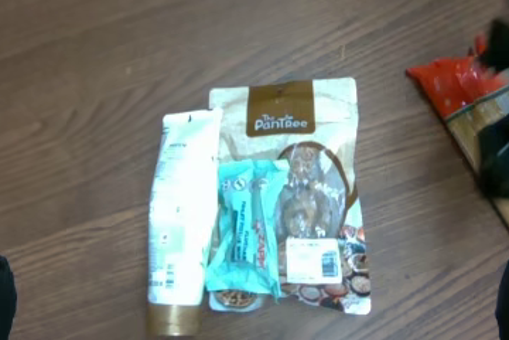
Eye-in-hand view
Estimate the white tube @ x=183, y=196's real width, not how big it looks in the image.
0.063 m.

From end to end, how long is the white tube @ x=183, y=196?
0.214 m.

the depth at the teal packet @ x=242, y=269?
0.421 m.

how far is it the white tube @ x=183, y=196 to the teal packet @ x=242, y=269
0.090 m.

